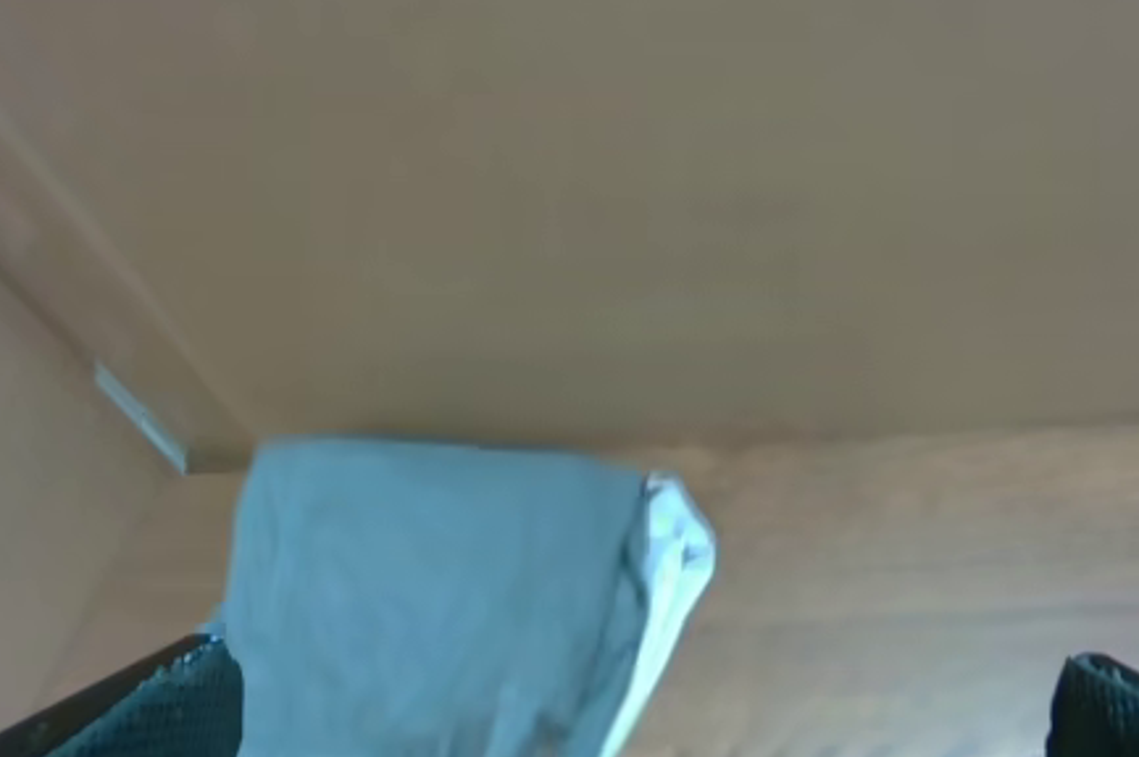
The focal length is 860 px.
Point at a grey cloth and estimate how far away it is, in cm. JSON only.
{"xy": [432, 613], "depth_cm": 53.0}
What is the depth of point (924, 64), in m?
0.46
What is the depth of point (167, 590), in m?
0.68
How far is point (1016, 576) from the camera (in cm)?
59.9
